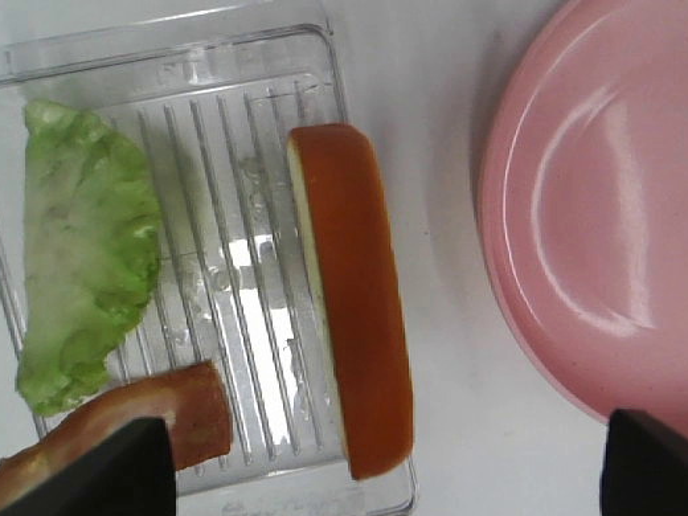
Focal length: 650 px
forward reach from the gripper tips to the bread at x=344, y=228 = 4.6 cm
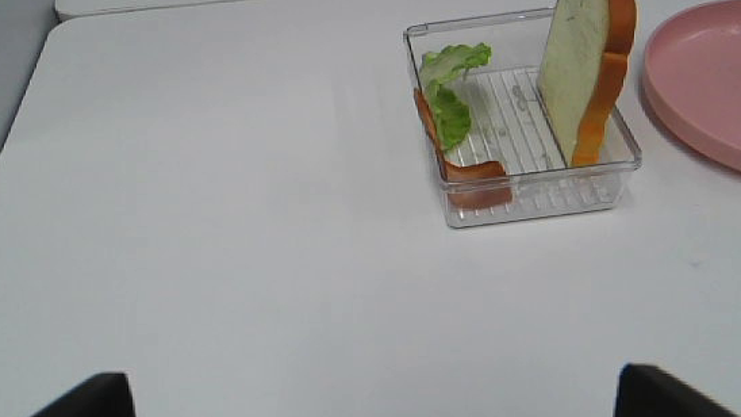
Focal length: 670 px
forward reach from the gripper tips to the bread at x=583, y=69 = 36.7 cm
